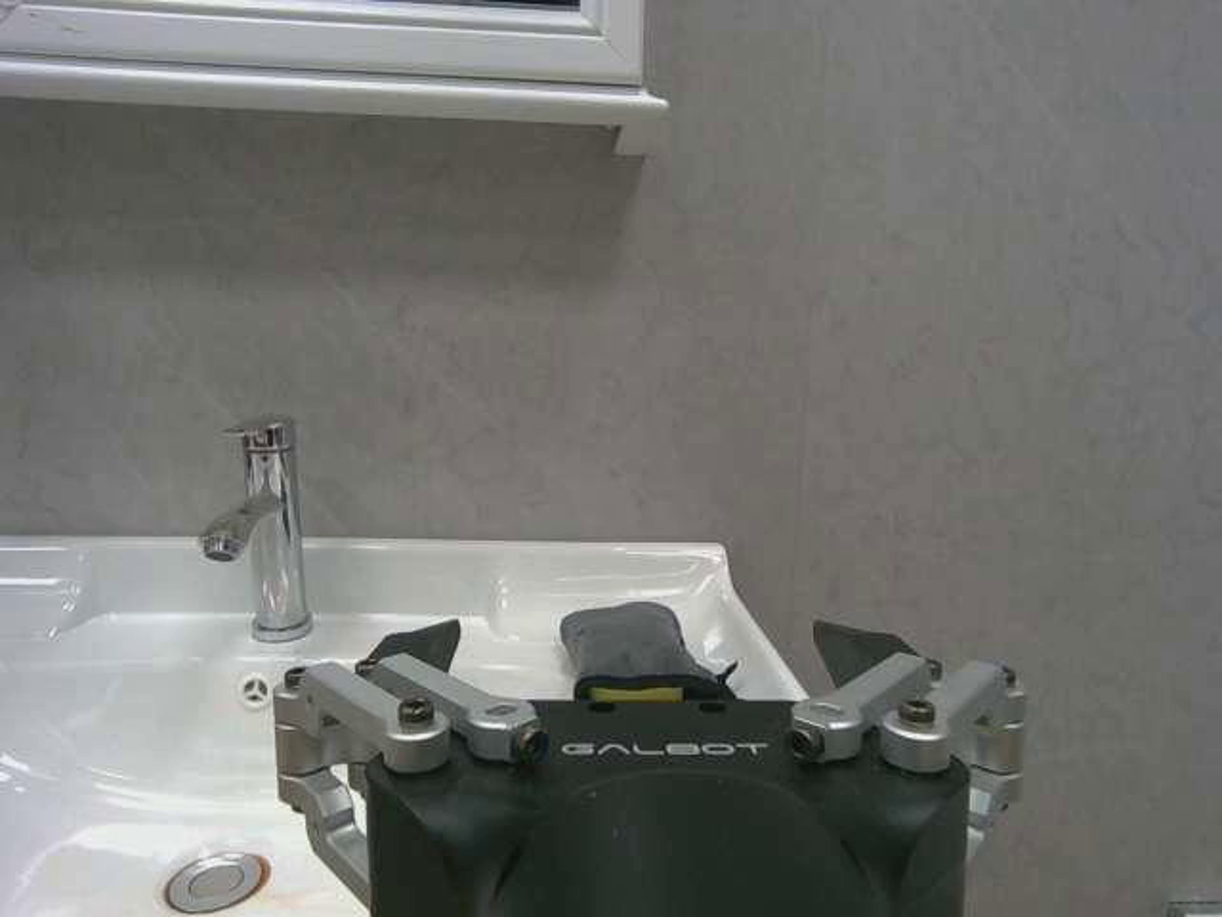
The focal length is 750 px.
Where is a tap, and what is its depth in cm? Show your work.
Location: (264, 524)
Edges: (242, 423), (260, 640)
Size in the image = √((260 − 242)² + (640 − 423)²) = 218 px
True size ≈ 19.0 cm
Depth = focal length × true size / size in the image = 750 × 19.0 / 218 = 65.4 cm
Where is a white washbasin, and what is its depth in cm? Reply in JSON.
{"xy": [138, 763], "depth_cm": 58.9}
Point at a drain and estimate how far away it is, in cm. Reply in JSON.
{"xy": [214, 883], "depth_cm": 52.5}
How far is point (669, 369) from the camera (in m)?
0.71
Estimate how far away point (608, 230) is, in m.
0.69
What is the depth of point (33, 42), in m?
0.53
